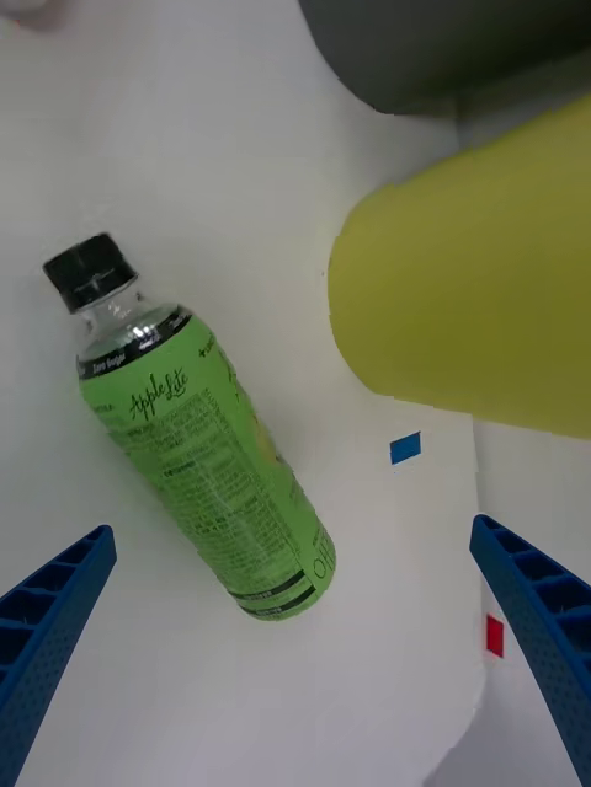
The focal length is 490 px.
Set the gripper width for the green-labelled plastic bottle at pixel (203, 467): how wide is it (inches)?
The green-labelled plastic bottle at pixel (203, 467): about 2.3 in.
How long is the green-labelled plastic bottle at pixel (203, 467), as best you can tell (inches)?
7.9 in or so.
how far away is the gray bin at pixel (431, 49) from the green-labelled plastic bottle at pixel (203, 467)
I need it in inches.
~10.2 in
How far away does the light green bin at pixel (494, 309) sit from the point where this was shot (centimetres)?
22.5 cm from the camera.
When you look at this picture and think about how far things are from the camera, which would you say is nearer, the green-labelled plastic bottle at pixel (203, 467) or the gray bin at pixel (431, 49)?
The green-labelled plastic bottle is in front.
